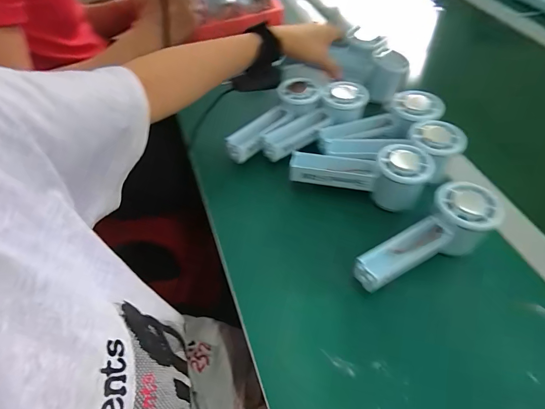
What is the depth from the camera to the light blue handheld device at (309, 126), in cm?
45.8
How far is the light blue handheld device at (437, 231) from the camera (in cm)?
34.1
